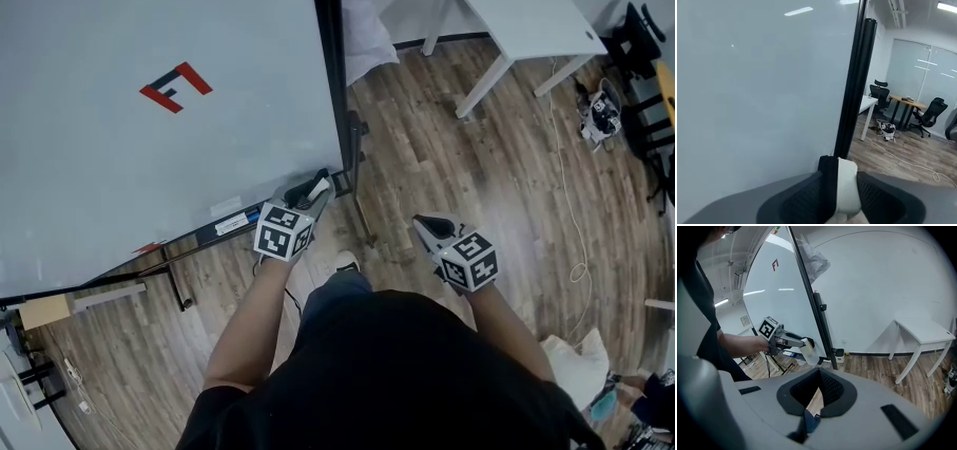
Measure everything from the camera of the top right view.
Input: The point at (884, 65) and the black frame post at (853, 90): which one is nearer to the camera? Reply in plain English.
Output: The black frame post at (853, 90), by the look of it.
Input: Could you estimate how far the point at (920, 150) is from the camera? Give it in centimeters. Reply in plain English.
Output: Roughly 163cm from the viewpoint.
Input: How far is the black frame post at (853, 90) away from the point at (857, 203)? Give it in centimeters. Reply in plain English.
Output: Around 14cm.
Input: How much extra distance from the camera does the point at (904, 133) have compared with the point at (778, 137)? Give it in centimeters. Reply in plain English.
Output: I'd say 213cm.
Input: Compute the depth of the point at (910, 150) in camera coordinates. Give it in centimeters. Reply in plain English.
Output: It's 163cm away.
